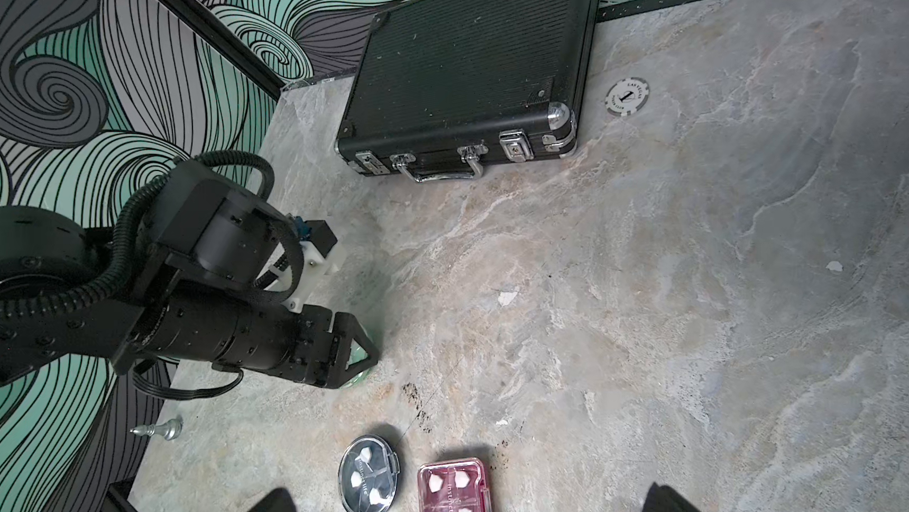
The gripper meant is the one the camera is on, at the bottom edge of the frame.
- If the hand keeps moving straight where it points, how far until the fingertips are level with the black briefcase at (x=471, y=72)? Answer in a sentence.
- The forward distance from the fingertips along the gripper's pointing direction to the black briefcase at (x=471, y=72) is 15.0 inches.
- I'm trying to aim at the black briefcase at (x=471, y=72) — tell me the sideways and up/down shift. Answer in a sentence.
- The in-plane displacement between the gripper axis and the black briefcase at (x=471, y=72) amounts to 0.4 inches to the right and 4.9 inches up.
